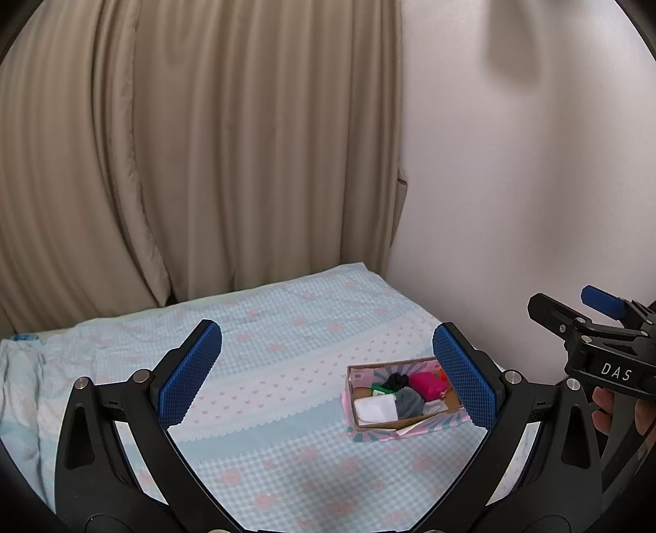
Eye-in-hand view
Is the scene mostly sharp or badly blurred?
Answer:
Mostly sharp
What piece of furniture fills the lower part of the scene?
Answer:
A bed
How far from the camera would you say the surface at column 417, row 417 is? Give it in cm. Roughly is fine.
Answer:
47 centimetres
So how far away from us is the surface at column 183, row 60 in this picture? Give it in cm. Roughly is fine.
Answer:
56 centimetres
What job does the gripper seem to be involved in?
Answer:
Sorting or storing small cloth items in a box
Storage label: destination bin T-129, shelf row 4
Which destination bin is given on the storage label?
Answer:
T-129
